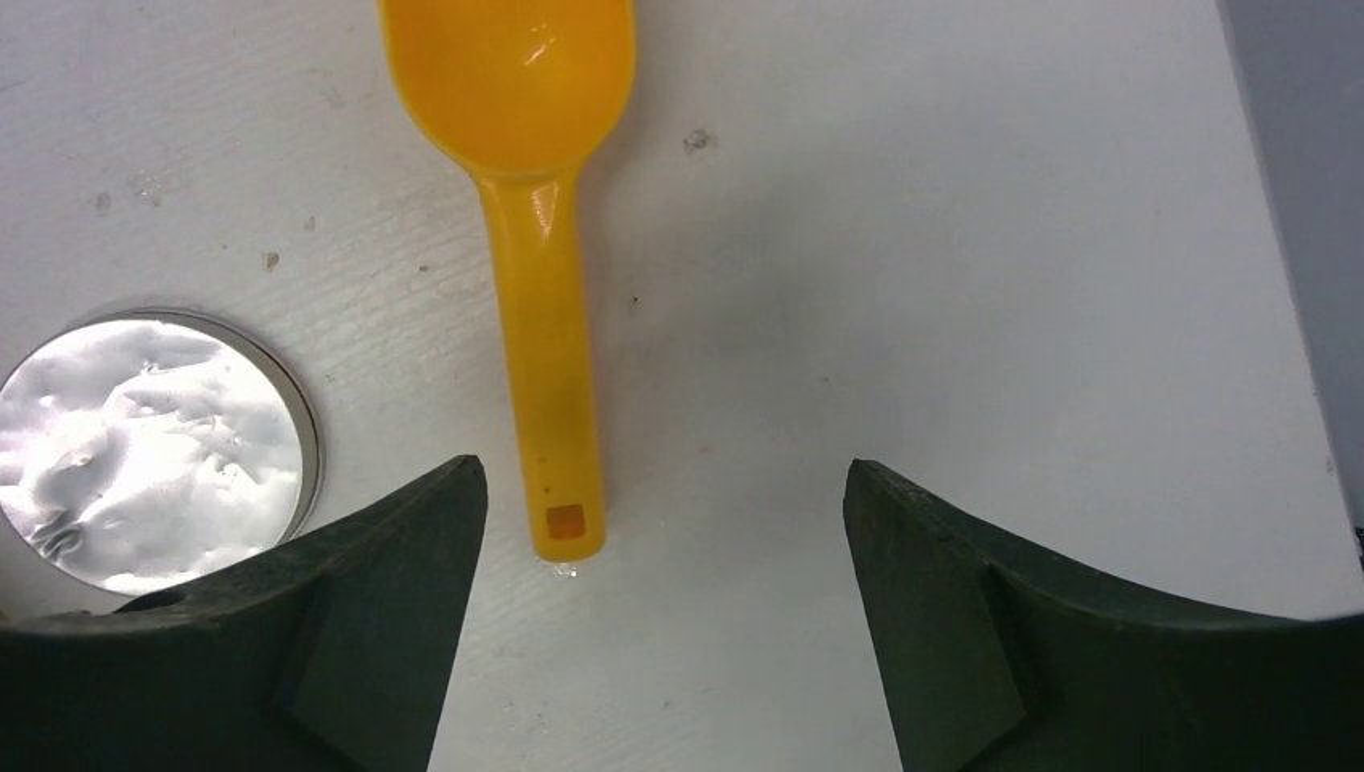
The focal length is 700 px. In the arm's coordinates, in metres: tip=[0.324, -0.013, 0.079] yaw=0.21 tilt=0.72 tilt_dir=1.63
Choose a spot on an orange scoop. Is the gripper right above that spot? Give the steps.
Orange scoop: pixel (546, 324)
Going straight down, the gripper lands at: (633, 404)
Gap right in the picture ≈ -0.026 m
Gap up in the picture ≈ 0.029 m
Picture right, in the arm's axes = (cos(yaw), sin(yaw)) = (cos(0.21), sin(0.21)) = (0.978, 0.208)
Picture up, in the arm's axes = (-sin(yaw), cos(yaw)) = (-0.208, 0.978)
Move = gap right * picture right + gap up * picture up = -0.026 * (0.978, 0.208) + 0.029 * (-0.208, 0.978) = (-0.031, 0.023) m
New position = tip + move = (0.324, -0.013) + (-0.031, 0.023) = (0.293, 0.010) m
Length of the move = sqrt((-0.031)^2 + 0.023^2) = 0.039 m
Lined up (within 0.02 m)? 0.039 >= 0.02, so no
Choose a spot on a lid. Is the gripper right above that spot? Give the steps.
Lid: pixel (155, 451)
Going straight down, the gripper lands at: (633, 404)
Gap right in the picture ≈ -0.138 m
Gap up in the picture ≈ -0.007 m
Picture right, in the arm's axes = (cos(yaw), sin(yaw)) = (cos(0.21), sin(0.21)) = (0.978, 0.208)
Picture up, in the arm's axes = (-sin(yaw), cos(yaw)) = (-0.208, 0.978)
Move = gap right * picture right + gap up * picture up = -0.138 * (0.978, 0.208) + (-0.007) * (-0.208, 0.978) = (-0.134, -0.036) m
New position = tip + move = (0.324, -0.013) + (-0.134, -0.036) = (0.190, -0.049) m
Length of the move = sqrt((-0.134)^2 + (-0.036)^2) = 0.139 m
Lined up (within 0.02 m)? 0.139 >= 0.02, so no
